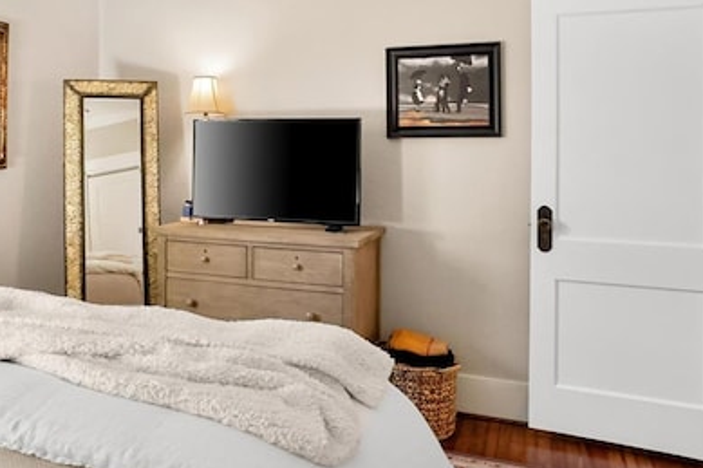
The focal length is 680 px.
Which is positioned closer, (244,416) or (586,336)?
(244,416)

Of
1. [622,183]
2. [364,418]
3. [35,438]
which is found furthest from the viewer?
[622,183]

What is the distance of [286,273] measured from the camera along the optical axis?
299 cm

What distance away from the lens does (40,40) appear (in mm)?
3214

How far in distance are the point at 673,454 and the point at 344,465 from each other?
2.26 metres

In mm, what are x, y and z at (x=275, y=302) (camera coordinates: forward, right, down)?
(3009, -341, 300)

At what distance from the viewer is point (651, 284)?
2.86 m

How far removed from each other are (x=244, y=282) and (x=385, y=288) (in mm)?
703

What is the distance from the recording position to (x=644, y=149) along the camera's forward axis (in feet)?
9.24

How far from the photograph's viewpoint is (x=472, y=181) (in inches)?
124

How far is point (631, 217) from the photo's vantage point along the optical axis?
9.40ft

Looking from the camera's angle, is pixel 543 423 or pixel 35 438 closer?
pixel 35 438

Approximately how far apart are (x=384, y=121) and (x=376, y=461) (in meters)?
2.29

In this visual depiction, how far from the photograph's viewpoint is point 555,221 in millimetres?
2966

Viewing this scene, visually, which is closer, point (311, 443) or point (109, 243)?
point (311, 443)

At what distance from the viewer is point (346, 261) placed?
2910mm

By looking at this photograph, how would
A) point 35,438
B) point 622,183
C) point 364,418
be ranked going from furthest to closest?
point 622,183
point 364,418
point 35,438

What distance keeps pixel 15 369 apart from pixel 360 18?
249cm

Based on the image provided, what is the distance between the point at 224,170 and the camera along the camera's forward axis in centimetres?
322

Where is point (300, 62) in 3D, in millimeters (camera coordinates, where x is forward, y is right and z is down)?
(3331, -256, -865)

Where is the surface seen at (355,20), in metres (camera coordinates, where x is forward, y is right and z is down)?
(3.23, 0.02, -1.04)

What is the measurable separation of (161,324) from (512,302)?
6.52ft

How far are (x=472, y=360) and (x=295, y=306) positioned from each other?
2.93ft
